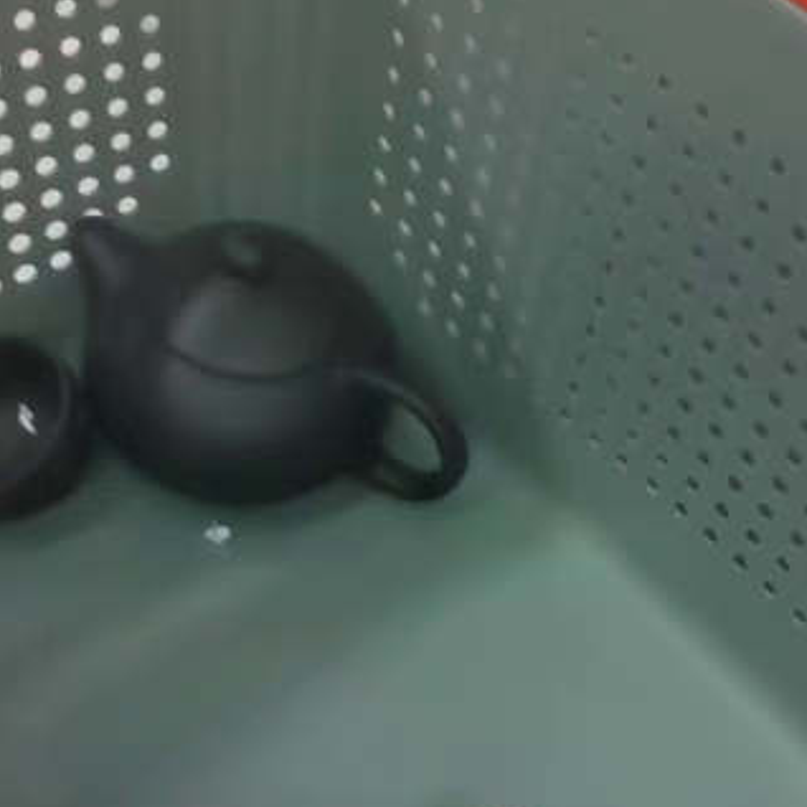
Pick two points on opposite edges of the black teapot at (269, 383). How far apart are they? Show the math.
Physical size: about 7.5 cm
Opposite edges: (269, 227), (269, 503)
Size in the image = 503 - 227 = 276 px
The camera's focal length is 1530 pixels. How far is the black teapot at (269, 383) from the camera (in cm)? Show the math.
Distance = focal length * physical size / size in the image = 1530 * 7.5 / 276 = 41.6 cm
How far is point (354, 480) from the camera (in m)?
0.437
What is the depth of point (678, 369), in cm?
36.8
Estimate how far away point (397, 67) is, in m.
0.388
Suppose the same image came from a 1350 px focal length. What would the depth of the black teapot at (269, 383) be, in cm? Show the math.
Distance = focal length * physical size / size in the image = 1350 * 7.5 / 276 = 36.7 cm
